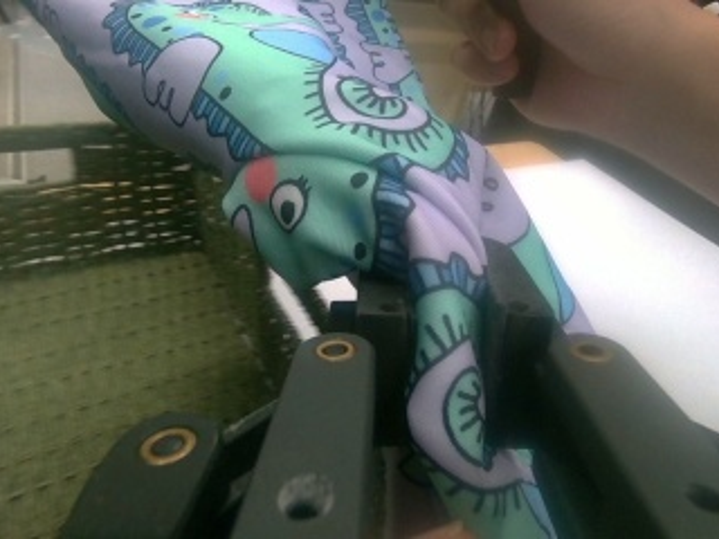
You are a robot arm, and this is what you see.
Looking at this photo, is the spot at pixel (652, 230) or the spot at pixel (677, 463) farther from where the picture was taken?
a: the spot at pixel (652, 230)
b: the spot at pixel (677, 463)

a

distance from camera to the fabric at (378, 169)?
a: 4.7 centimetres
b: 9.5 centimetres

b

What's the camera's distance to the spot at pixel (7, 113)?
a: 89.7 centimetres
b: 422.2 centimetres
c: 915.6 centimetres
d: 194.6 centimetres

d

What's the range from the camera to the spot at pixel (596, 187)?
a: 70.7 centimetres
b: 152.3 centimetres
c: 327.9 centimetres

a

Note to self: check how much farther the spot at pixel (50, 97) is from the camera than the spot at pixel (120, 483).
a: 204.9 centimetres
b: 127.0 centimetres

a

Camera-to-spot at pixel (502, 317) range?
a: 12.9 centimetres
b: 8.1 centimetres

b

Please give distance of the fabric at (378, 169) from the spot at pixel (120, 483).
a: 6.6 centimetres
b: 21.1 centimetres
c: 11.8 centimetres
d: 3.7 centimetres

a

